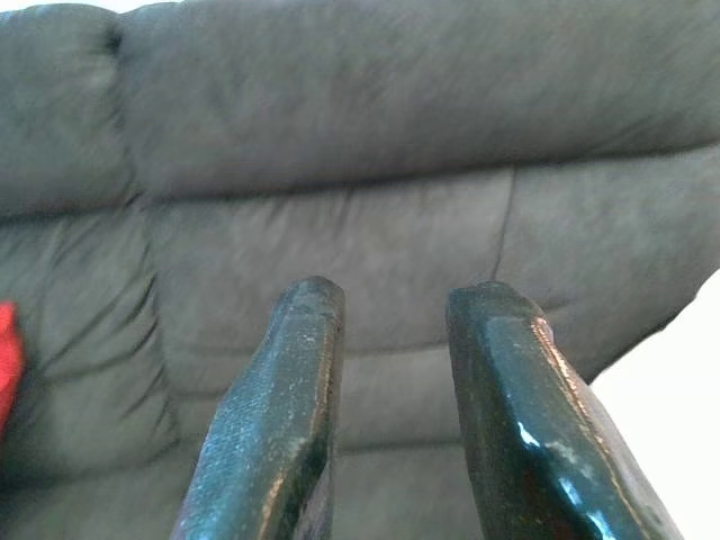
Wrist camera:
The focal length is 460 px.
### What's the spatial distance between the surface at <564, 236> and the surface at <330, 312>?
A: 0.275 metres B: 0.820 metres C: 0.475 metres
C

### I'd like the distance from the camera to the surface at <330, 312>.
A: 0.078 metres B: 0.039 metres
A

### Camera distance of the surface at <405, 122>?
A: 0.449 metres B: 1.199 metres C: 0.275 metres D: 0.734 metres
A

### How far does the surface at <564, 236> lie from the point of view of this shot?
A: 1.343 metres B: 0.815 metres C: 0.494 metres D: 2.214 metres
C

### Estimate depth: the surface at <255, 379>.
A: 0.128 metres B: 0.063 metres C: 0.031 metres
B

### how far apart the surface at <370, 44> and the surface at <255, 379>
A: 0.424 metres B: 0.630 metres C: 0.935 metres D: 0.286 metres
A

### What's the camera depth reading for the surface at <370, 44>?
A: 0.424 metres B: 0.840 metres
A

